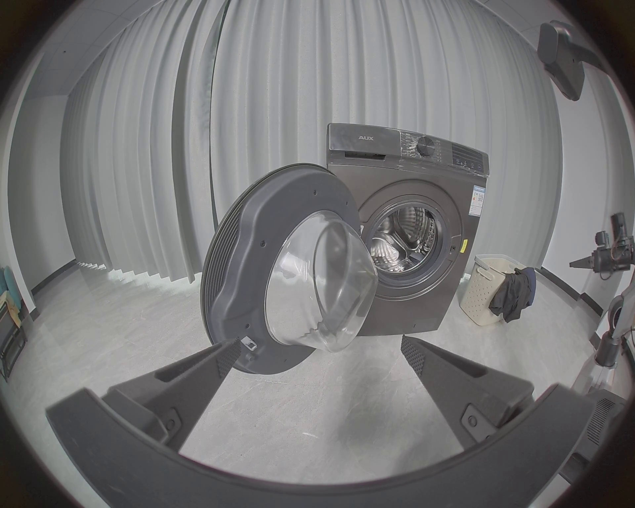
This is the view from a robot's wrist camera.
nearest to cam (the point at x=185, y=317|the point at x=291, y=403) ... the point at x=291, y=403
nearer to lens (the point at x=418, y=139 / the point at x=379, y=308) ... the point at x=418, y=139
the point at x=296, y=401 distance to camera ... 49 centimetres
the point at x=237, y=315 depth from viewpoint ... 22 centimetres
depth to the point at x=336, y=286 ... 28 centimetres
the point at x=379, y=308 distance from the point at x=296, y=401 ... 48 centimetres
